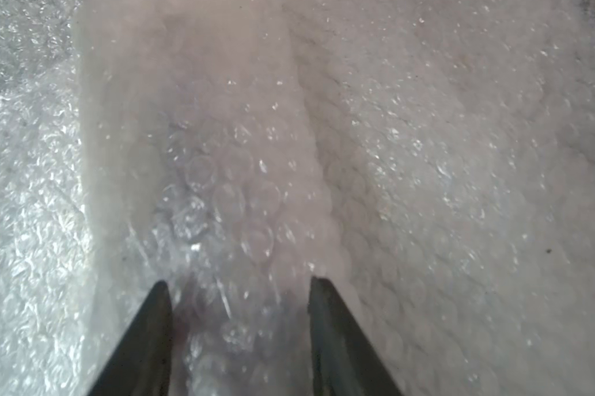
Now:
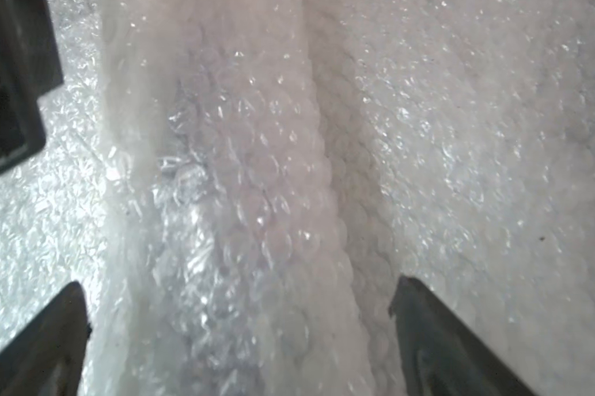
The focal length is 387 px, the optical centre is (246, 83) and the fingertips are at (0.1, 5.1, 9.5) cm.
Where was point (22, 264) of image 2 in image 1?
out of view
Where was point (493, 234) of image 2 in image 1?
[499, 251]
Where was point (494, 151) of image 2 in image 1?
[489, 164]
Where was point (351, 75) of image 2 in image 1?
[337, 99]
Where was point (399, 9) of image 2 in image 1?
[378, 29]
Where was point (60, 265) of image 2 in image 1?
[42, 334]
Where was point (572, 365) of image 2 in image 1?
out of view
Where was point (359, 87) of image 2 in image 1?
[346, 110]
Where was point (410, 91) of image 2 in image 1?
[398, 110]
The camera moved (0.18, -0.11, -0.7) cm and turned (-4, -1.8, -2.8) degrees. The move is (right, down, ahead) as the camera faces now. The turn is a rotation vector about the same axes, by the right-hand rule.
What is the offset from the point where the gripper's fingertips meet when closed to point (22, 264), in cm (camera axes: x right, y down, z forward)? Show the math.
In image 1: out of view, so can't triangulate
Depth by eye ≈ 17.6 cm
Right of the camera ≈ -10.2 cm
Down from the camera ≈ 7.7 cm
Offset = (right, down, depth) − fingertips = (-10.2, 7.7, 17.6) − (0.1, 5.1, 9.5) = (-10.3, 2.6, 8.1) cm
Is that point where the fingertips would close? no
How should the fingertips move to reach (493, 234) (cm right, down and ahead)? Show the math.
In image 1: (499, 251)
Lens distortion: small
With the camera's turn undone = (499, 251) rotated by (4, 1.8, 2.8) degrees = (501, 235)
Disparity in x = 501 − 493 = 8 px, too small to triangulate
Depth by eye ≈ 14.4 cm
Right of the camera ≈ 9.2 cm
Down from the camera ≈ 5.3 cm
Offset = (right, down, depth) − fingertips = (9.2, 5.3, 14.4) − (0.1, 5.1, 9.5) = (9.1, 0.2, 4.9) cm
Is that point where the fingertips would close? no
